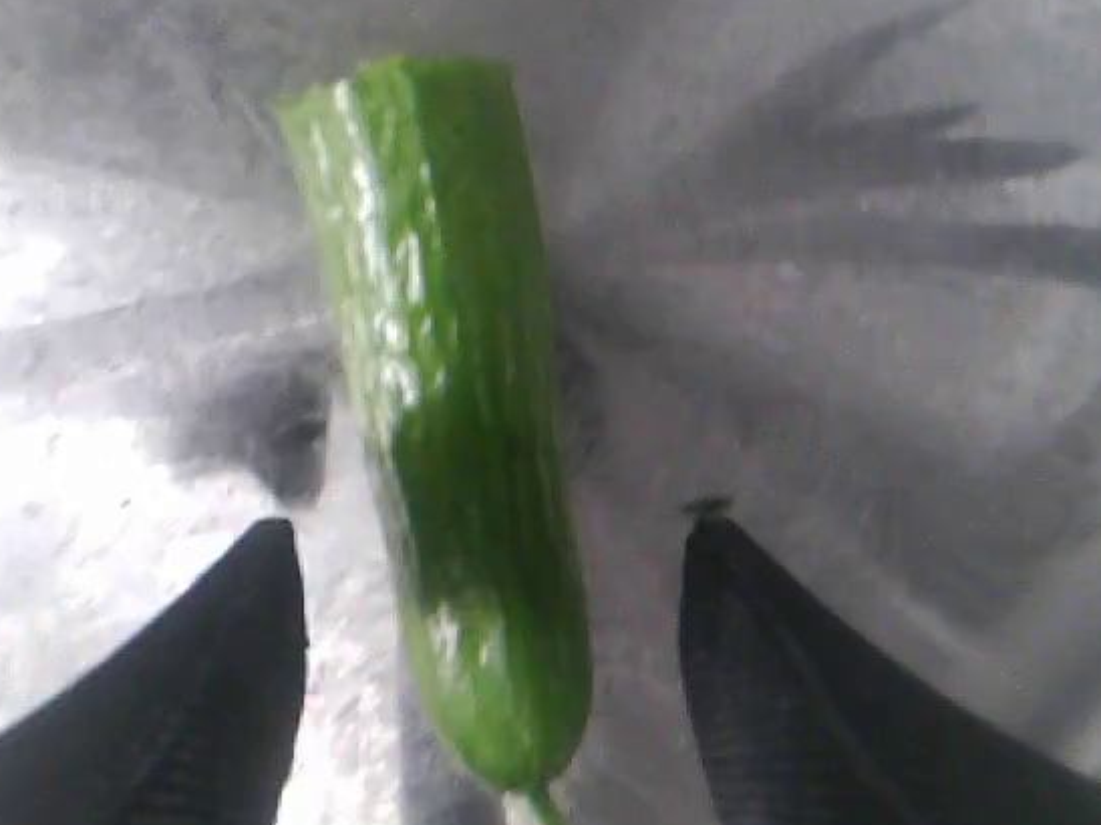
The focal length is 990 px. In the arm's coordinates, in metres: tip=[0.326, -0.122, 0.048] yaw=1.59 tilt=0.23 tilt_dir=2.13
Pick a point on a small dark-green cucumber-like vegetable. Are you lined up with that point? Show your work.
Small dark-green cucumber-like vegetable: at (411, 166)
Where the gripper would land: (495, 592)
Gap right in the image: about -0.010 m
Gap up in the image: about 0.051 m
Image right, in the arm's axes = (cos(yaw), sin(yaw)) = (cos(1.59), sin(1.59)) = (-0.019, 1.000)
Image up, in the arm's axes = (-sin(yaw), cos(yaw)) = (-1.000, -0.019)
Move = gap right * image right + gap up * image up = -0.010 * (-0.019, 1.000) + 0.051 * (-1.000, -0.019) = (-0.051, -0.011) m
Target = tip + move = (0.326, -0.122) + (-0.051, -0.011) = (0.275, -0.133) m
Length of the move = sqrt((-0.051)^2 + (-0.011)^2) = 0.052 m
Lined up (within 0.02 m)? 0.052 >= 0.02, so no
